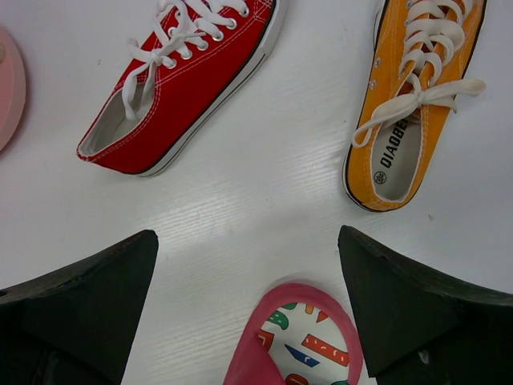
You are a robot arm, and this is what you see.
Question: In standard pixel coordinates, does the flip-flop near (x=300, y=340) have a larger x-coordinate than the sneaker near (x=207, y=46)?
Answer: Yes

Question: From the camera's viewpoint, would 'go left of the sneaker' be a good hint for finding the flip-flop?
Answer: No

